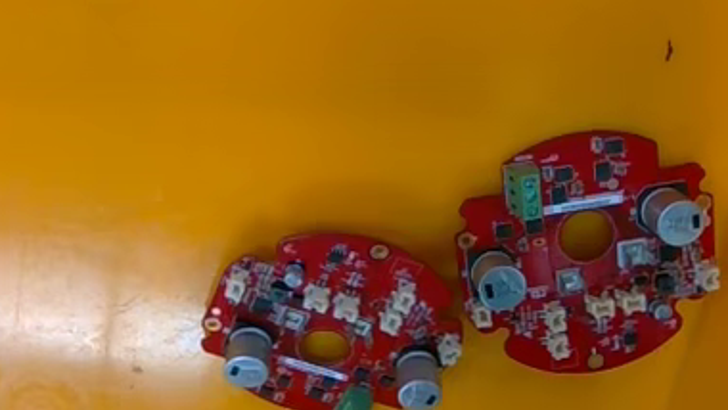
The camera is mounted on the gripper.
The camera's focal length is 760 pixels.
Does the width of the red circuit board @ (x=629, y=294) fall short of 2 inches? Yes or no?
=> no
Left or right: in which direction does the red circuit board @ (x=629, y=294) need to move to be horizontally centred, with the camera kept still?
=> left
